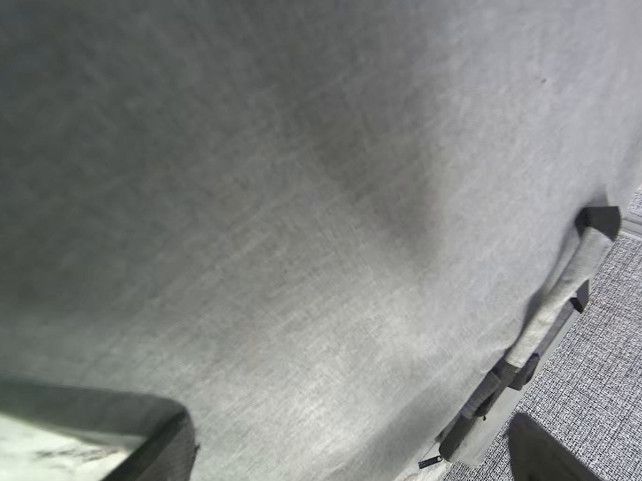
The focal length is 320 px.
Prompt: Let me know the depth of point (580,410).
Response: The depth is 0.599 m.

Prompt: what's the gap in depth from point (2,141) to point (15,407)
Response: Point (15,407) is 0.027 m farther back.

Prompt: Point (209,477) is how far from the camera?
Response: The depth is 0.130 m.

